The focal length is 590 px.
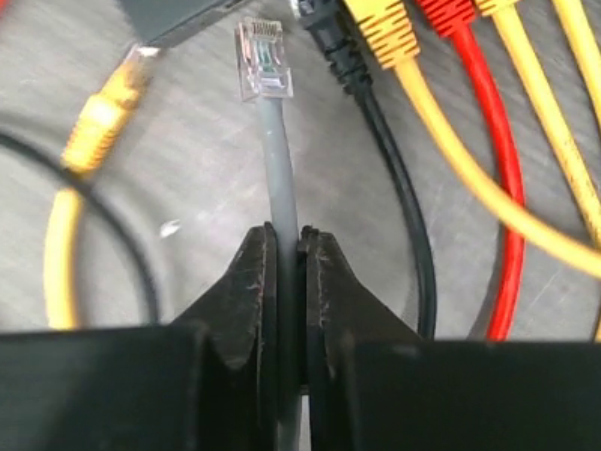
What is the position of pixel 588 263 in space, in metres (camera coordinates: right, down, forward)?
(0.080, 0.011, 0.163)

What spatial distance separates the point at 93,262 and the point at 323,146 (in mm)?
84

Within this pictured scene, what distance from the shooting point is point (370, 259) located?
7.17 inches

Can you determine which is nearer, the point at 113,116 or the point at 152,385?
the point at 152,385

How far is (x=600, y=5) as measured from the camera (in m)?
0.15

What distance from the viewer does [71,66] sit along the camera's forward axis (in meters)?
0.17

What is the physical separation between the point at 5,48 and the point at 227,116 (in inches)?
2.78

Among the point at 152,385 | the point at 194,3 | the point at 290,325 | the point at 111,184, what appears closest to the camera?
the point at 152,385

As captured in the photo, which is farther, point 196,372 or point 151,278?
point 151,278

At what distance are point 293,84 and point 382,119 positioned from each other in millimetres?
28

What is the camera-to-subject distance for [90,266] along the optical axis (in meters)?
0.19

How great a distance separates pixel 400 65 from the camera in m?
0.15

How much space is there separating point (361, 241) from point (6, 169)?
0.373 ft

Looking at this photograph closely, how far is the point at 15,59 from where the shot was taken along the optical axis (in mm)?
174

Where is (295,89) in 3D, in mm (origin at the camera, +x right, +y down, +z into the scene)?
(-2, -40, 169)

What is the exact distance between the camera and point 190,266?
189 millimetres

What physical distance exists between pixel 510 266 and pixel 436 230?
0.02 metres

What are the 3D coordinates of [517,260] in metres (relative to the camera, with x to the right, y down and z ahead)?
(0.063, 0.010, 0.172)

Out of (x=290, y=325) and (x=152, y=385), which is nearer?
(x=152, y=385)

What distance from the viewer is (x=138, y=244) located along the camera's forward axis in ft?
0.62

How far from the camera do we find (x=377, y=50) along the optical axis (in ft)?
0.49

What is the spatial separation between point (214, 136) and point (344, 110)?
40 millimetres

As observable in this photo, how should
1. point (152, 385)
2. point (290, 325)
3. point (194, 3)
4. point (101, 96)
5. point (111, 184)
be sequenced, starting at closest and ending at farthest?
1. point (152, 385)
2. point (290, 325)
3. point (194, 3)
4. point (101, 96)
5. point (111, 184)
